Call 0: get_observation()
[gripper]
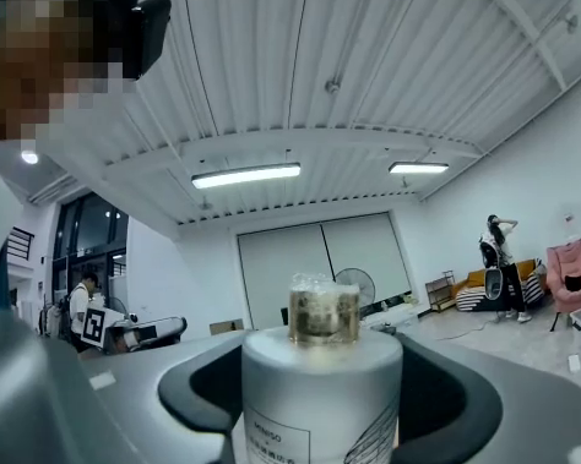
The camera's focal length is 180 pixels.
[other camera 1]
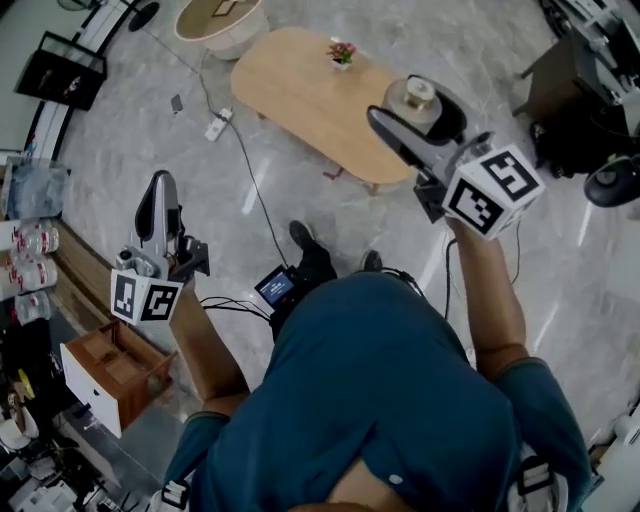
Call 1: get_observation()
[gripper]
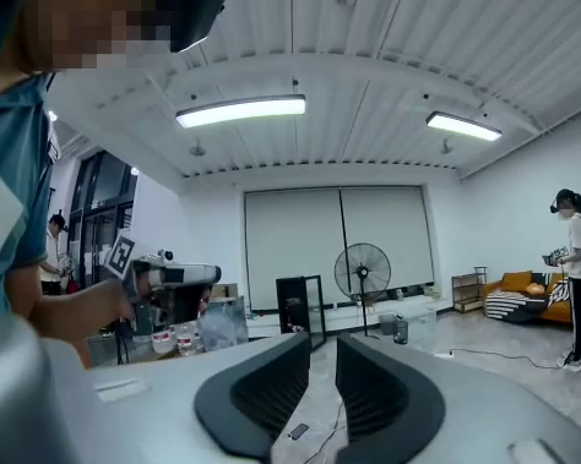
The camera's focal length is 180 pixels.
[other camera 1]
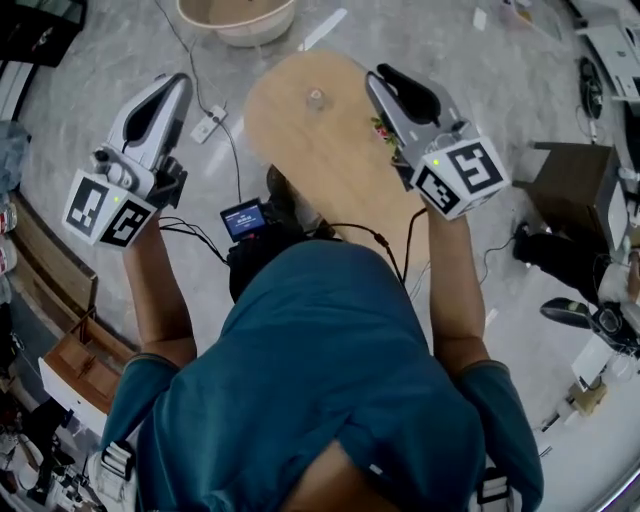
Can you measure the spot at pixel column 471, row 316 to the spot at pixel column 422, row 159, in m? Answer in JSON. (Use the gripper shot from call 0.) {"result_m": 2.98}
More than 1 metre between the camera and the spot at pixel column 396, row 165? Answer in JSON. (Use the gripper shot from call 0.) {"result": true}
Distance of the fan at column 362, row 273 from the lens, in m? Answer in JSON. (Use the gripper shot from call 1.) {"result_m": 2.34}
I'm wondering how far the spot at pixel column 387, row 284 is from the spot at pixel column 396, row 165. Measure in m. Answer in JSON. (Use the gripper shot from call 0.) {"result_m": 2.66}
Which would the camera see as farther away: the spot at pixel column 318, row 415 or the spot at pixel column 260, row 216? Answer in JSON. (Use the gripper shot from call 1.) {"result": "spot at pixel column 260, row 216"}
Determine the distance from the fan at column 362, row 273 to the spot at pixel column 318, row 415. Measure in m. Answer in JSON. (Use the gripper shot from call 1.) {"result_m": 1.75}
